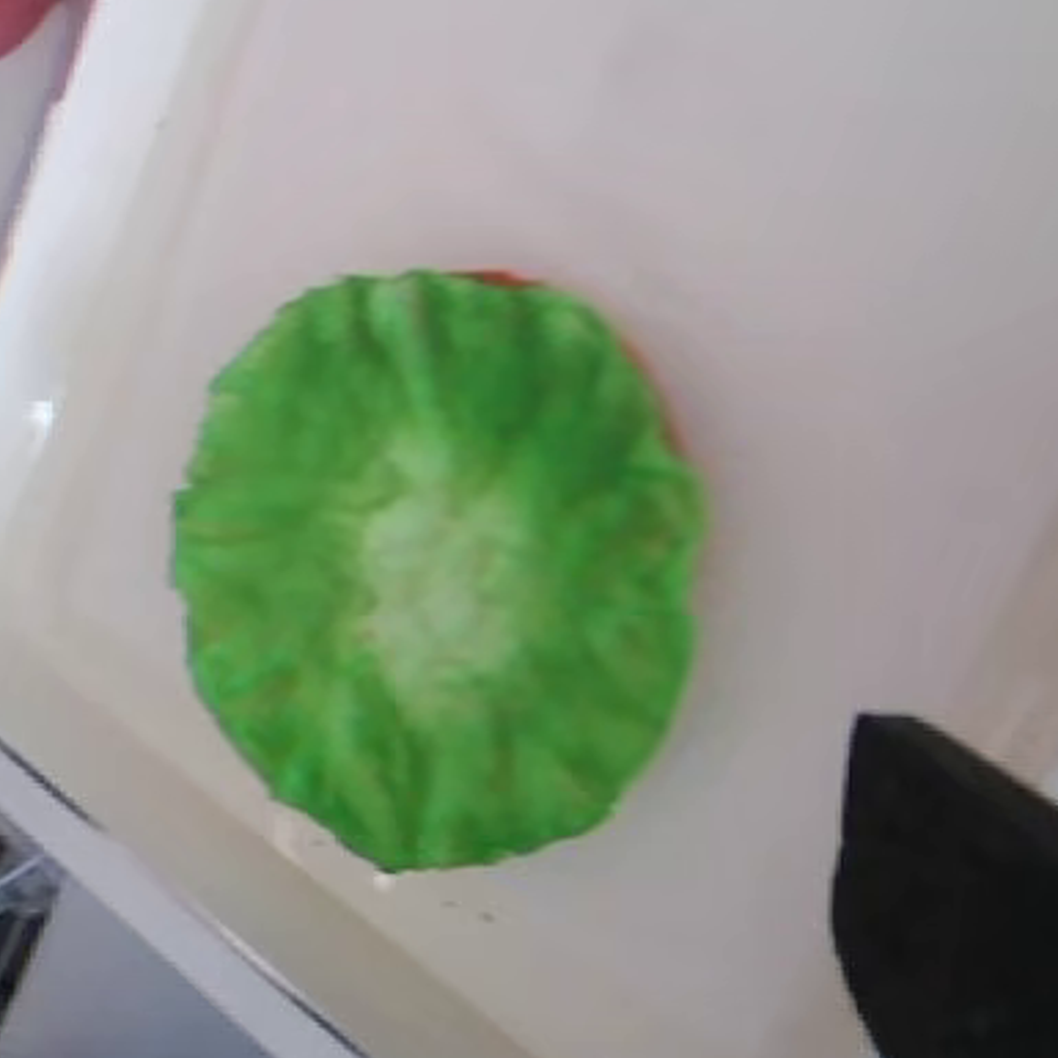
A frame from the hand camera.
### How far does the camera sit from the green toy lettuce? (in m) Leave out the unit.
0.262

